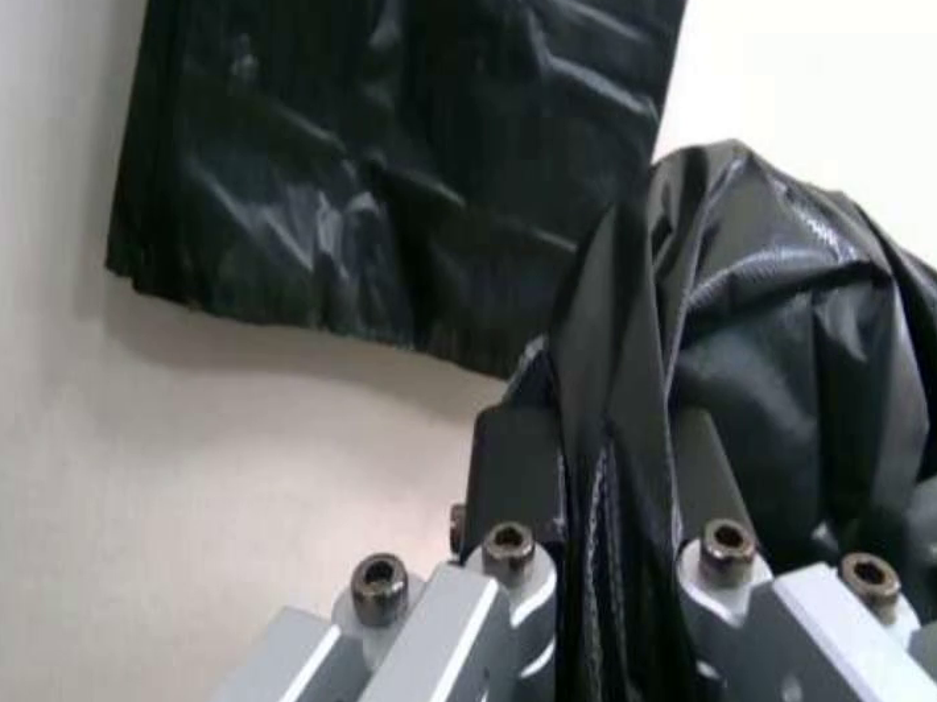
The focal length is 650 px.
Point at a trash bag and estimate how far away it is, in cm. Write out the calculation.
Location: (391, 106)
Edge pixels: (139, 60), (651, 151)
Size in pixels = √((651 − 139)² + (151 − 60)²) = 520 px
Actual size ≈ 30.6 cm
Distance from the camera = focal length × actual size ÷ size in pixels = 650 × 30.6 ÷ 520 = 38.2 cm
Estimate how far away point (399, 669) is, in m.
0.08
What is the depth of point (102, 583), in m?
0.38
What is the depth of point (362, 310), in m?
0.39
